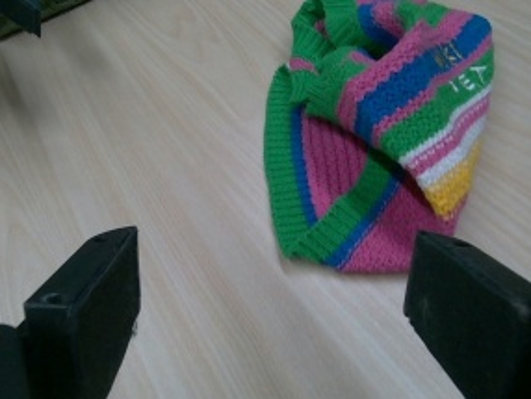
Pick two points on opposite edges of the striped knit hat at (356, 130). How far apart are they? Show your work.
Actual span ≈ 12.2 cm
Opposite edges: (269, 114), (477, 154)
Apparent span = sqrt((477 - 269)^2 + (154 - 114)^2) = 212 px
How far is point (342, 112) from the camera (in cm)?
20.7
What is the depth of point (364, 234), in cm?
20.2
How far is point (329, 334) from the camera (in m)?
0.188
